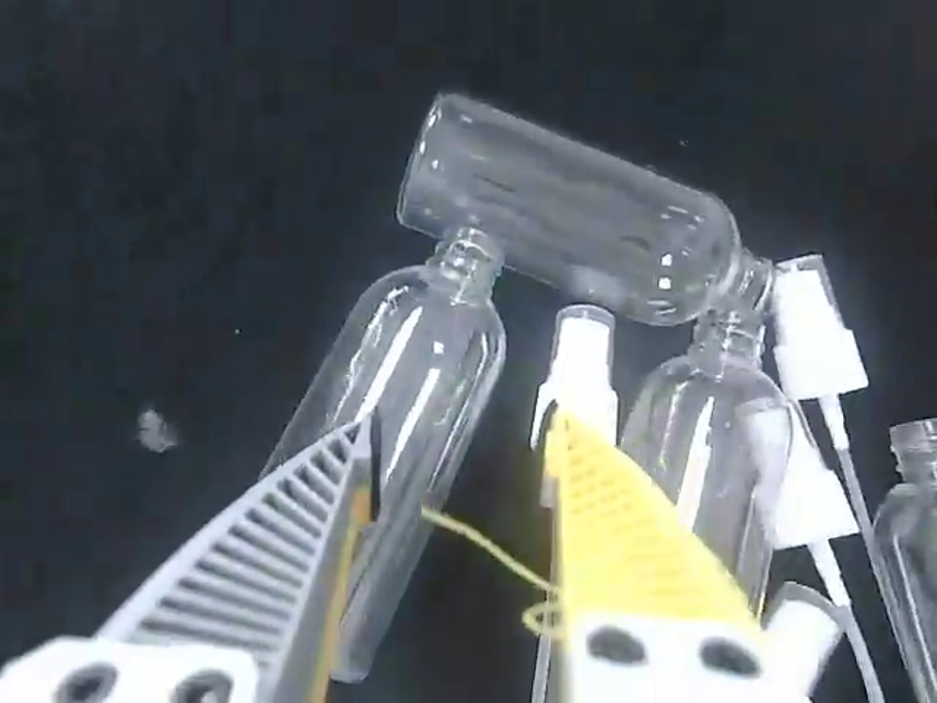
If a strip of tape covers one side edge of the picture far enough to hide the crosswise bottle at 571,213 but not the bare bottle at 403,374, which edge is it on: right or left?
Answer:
right
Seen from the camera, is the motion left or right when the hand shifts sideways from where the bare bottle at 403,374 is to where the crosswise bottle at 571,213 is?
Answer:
right
